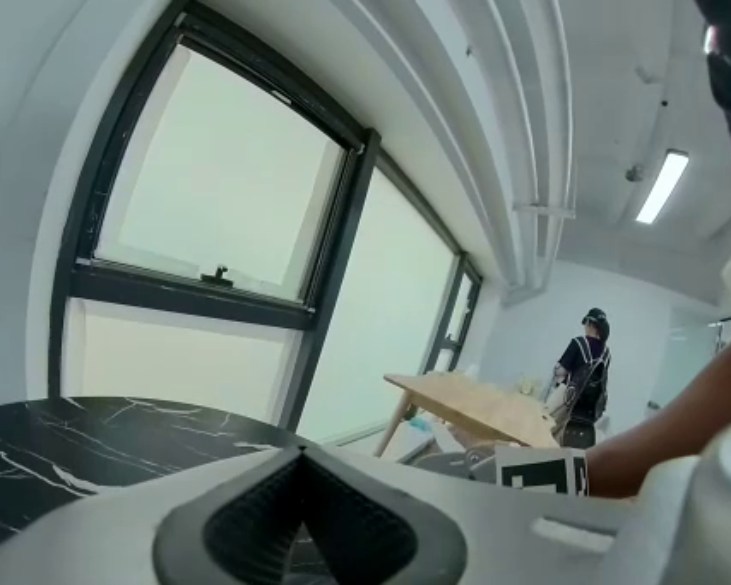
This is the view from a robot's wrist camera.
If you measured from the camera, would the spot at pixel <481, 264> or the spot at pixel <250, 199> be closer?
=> spot at pixel <250, 199>
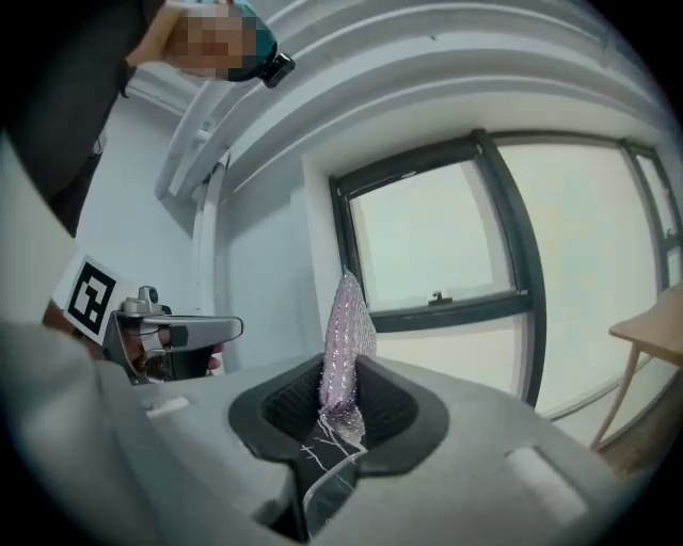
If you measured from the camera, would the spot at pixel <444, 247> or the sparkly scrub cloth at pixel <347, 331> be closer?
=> sparkly scrub cloth at pixel <347, 331>
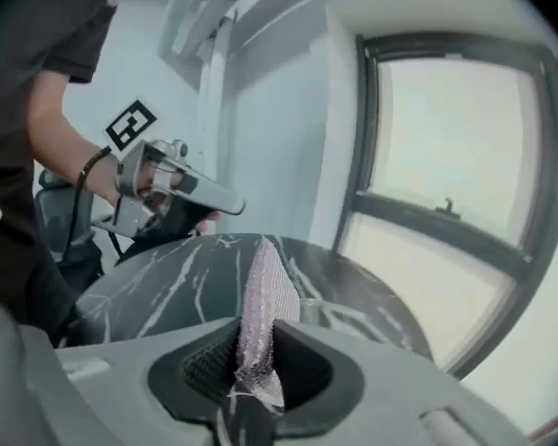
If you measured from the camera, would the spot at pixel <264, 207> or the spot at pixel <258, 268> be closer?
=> spot at pixel <258, 268>
